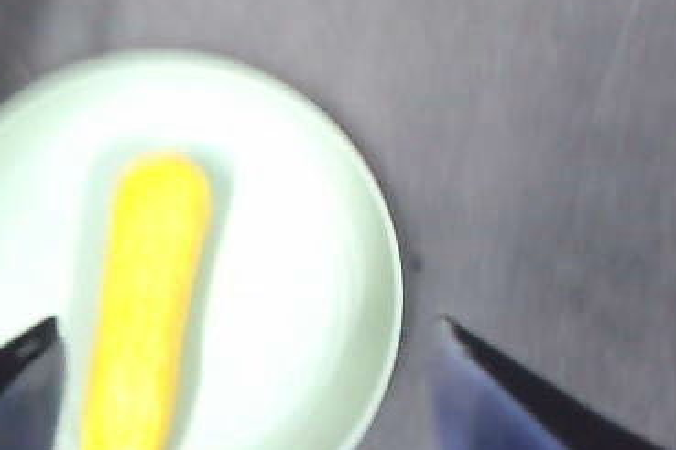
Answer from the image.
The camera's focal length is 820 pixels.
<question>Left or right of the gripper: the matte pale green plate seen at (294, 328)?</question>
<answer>right</answer>
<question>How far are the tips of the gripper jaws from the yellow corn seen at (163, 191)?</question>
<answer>20.2 centimetres</answer>
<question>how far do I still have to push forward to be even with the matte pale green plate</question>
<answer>18.8 centimetres</answer>
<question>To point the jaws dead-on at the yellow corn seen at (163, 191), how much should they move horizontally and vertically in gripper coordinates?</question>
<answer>left 3.4 centimetres, down 5.2 centimetres</answer>
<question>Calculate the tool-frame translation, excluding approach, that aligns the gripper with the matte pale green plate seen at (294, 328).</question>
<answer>right 1.9 centimetres, down 11.4 centimetres</answer>
